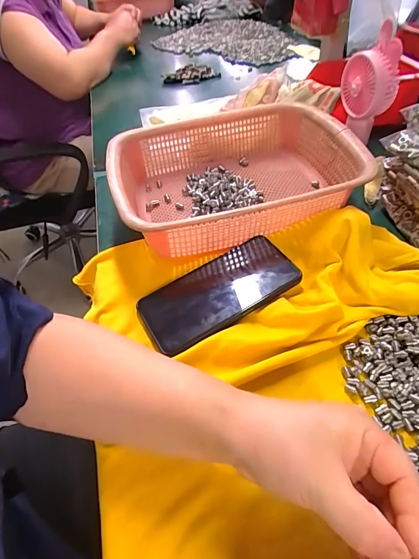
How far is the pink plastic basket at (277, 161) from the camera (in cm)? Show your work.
Opposite edges: (114, 205), (373, 156)
Real size ≈ 33.4 cm
Apparent size = sqrt((373 - 114)^2 + (205 - 156)^2) = 264 px
Focal length ≈ 350 px
Depth = focal length * real size / apparent size = 350 * 33.4 / 264 = 44.3 cm
